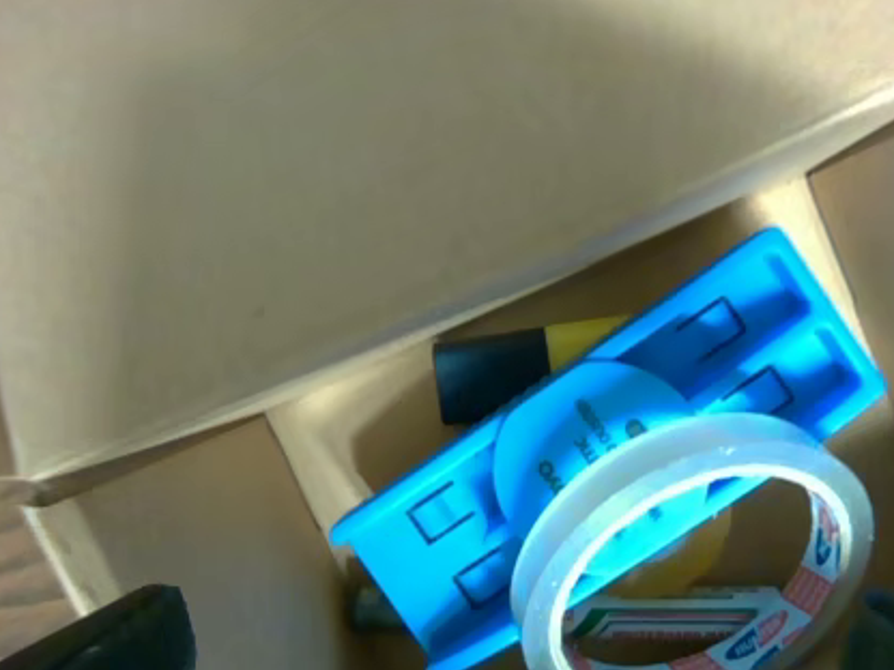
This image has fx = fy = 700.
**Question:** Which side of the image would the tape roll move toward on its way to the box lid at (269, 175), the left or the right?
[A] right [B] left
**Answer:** B

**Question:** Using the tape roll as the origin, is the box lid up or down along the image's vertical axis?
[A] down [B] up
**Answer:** B

